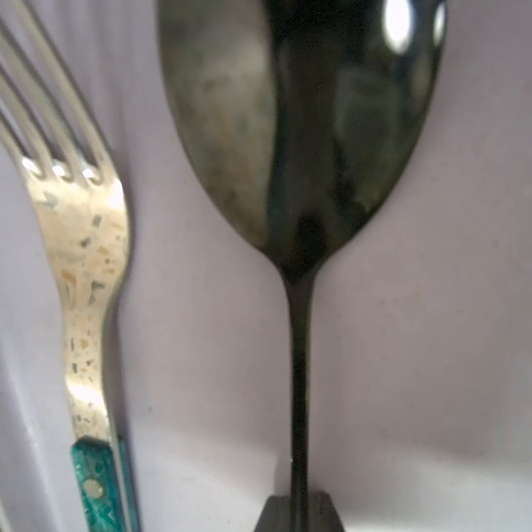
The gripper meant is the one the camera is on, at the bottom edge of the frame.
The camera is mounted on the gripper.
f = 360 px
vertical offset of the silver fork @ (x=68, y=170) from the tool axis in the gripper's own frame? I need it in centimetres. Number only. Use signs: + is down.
-7.9

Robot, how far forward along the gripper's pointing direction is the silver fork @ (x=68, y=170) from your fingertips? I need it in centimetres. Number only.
1.3

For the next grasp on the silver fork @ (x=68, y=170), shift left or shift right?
left

